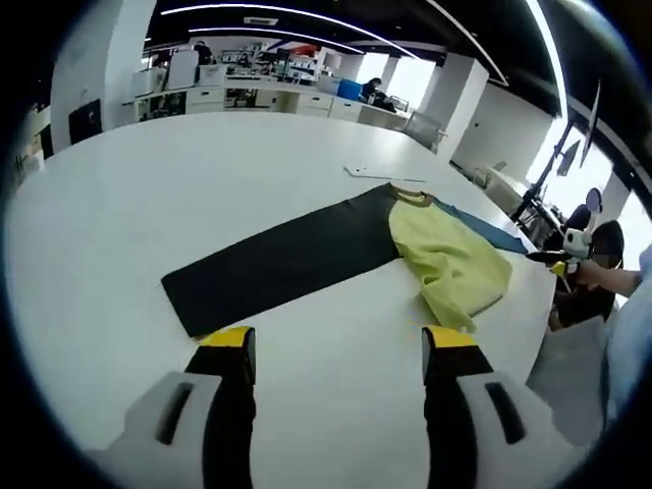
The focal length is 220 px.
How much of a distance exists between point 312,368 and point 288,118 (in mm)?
868

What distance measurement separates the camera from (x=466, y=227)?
45.9cm

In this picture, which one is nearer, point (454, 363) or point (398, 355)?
point (454, 363)

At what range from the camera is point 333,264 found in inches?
10.79

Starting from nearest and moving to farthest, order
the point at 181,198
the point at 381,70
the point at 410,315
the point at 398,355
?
the point at 398,355
the point at 410,315
the point at 181,198
the point at 381,70

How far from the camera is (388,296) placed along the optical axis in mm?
261

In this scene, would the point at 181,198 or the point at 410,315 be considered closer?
the point at 410,315

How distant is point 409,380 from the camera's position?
0.182 metres

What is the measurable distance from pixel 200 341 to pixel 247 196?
24.3 centimetres

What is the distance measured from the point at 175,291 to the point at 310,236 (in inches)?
7.56

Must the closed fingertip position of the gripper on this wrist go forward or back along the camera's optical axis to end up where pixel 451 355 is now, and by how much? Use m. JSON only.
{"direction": "back", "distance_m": 0.051}

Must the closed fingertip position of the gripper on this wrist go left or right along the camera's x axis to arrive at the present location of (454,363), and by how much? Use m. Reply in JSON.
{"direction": "right", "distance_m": 0.051}

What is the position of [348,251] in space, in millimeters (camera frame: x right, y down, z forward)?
(17, 17, 300)

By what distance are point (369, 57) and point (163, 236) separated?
25.226ft

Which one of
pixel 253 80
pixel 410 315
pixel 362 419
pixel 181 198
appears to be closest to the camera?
pixel 362 419

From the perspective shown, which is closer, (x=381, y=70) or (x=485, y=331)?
(x=485, y=331)

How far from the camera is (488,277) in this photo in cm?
33.7

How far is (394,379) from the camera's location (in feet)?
0.593

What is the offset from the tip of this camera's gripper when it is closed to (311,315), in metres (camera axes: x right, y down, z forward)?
(-0.024, 0.030, 0.091)

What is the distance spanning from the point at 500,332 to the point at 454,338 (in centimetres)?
29.5

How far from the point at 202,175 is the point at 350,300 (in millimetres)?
348

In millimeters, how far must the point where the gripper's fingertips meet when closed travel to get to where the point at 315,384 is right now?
91

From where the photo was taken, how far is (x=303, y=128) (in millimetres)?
690

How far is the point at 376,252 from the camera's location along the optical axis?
12.40 inches

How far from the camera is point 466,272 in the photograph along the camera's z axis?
0.335 m

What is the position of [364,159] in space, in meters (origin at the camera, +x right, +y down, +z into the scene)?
(0.081, -0.232, 0.598)

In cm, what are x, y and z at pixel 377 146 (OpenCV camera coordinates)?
(15.6, -35.3, 75.7)
